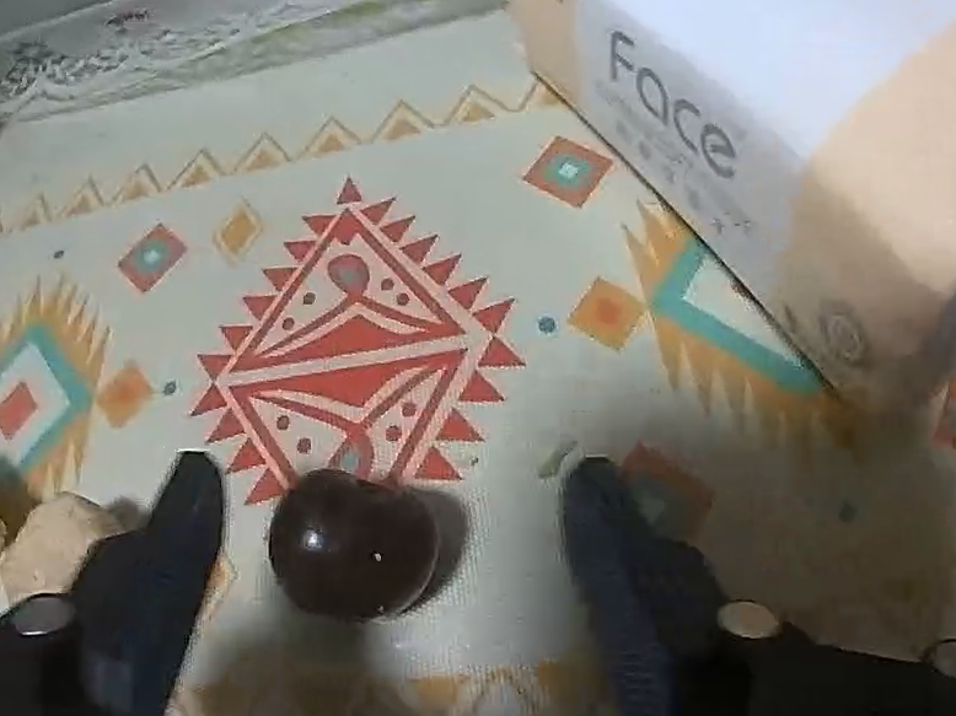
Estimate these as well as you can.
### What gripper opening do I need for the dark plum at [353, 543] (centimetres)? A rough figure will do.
The true width of the dark plum at [353, 543] is 3 centimetres.

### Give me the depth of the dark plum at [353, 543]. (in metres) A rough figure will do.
Looking through the camera, the dark plum at [353, 543] is about 0.11 metres away.

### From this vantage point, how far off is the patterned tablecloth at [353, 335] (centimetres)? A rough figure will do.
Along the camera's viewing axis, the patterned tablecloth at [353, 335] is 17 centimetres out.

